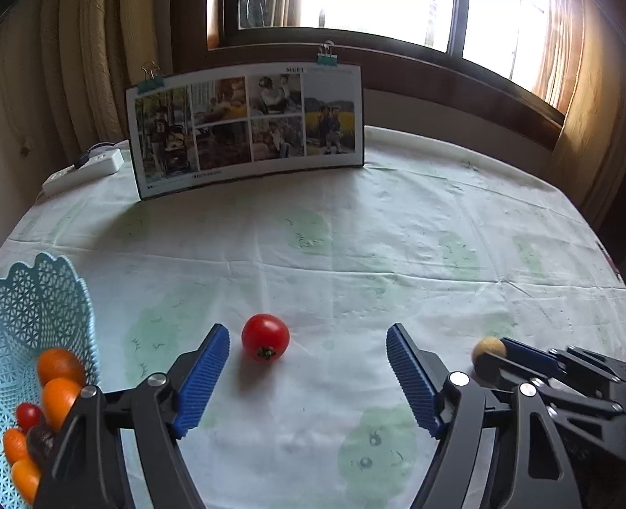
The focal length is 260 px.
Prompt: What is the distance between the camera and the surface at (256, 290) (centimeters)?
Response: The depth of the surface at (256, 290) is 18.4cm.

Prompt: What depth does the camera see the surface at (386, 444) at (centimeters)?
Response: The distance between the lens and the surface at (386, 444) is 11.3cm.

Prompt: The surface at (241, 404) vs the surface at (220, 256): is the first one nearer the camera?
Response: Yep.

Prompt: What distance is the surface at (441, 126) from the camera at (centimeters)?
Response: The z-distance from the camera to the surface at (441, 126) is 61.3cm.

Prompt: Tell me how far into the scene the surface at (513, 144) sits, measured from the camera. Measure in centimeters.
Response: Seen from the camera, the surface at (513, 144) lies at a depth of 60.5cm.

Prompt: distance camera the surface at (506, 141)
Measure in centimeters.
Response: Relative to the camera, the surface at (506, 141) sits at a depth of 60.5cm.

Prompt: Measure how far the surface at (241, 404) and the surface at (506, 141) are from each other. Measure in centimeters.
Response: Straight-line distance, the surface at (241, 404) to the surface at (506, 141): 94.3cm.

